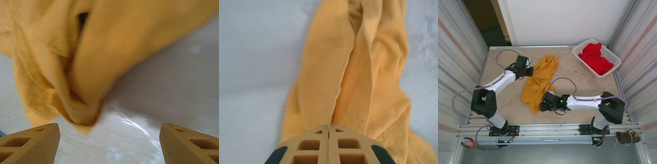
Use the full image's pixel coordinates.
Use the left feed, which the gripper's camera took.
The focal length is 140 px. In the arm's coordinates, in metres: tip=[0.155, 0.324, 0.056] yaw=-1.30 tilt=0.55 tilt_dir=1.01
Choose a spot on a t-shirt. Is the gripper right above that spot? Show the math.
T-shirt: pixel (102, 51)
Where the gripper would land: (126, 112)
Error right in the image ≈ -0.004 m
Error up in the image ≈ 0.053 m
Image right, in the arm's axes = (cos(yaw), sin(yaw)) = (cos(-1.30), sin(-1.30)) = (0.267, -0.964)
Image up, in the arm's axes = (-sin(yaw), cos(yaw)) = (0.964, 0.267)
Move = error right * image right + error up * image up = -0.004 * (0.267, -0.964) + 0.053 * (0.964, 0.267) = (0.050, 0.018) m
Goal = tip + move = (0.155, 0.324) + (0.050, 0.018) = (0.205, 0.342) m
Length of the move = sqrt(0.050^2 + 0.018^2) = 0.053 m
Lined up (within 0.02 m)? 0.053 >= 0.02, so no
